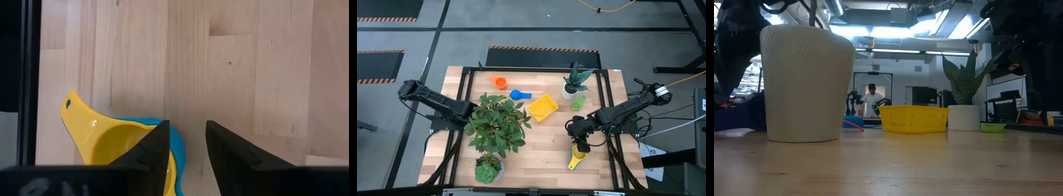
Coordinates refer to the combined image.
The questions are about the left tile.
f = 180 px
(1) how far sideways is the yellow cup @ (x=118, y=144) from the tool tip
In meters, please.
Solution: 0.065 meters to the left
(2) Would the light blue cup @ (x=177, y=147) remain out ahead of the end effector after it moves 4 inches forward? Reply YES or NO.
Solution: NO
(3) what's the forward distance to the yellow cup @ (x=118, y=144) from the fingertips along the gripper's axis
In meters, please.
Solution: Roughly 0.047 meters
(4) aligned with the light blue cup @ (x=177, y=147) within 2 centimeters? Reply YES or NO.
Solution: NO
